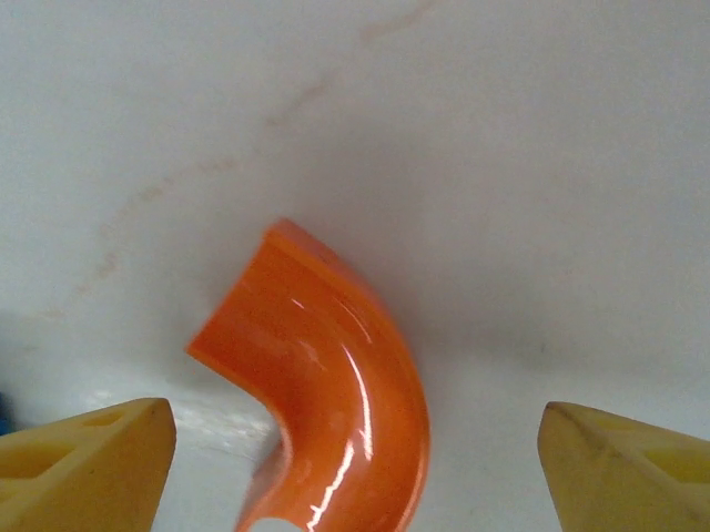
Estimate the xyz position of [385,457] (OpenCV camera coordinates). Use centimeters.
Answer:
(0.7, 4.4, 9.9)

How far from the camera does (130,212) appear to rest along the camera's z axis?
0.101 m

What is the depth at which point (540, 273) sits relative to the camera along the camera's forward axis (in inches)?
4.04

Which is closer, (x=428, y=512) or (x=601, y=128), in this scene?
(x=601, y=128)

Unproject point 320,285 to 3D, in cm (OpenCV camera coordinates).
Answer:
(-0.7, 0.4, 9.0)

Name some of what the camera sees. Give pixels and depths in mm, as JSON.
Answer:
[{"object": "curved orange lego", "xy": [333, 388], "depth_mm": 95}]

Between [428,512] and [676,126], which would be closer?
[676,126]

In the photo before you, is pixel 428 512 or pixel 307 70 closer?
pixel 307 70

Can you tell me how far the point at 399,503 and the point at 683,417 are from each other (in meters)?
0.076

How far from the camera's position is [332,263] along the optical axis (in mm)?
96

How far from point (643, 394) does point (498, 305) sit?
0.148ft

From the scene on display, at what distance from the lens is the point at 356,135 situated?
97 mm

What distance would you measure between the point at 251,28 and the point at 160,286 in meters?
0.062

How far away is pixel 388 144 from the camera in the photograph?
9.7 cm

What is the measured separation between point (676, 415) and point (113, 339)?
0.470ft

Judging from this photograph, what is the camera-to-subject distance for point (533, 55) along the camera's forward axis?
93mm

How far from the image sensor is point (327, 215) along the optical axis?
100 mm

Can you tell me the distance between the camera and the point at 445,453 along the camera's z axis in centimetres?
11.3
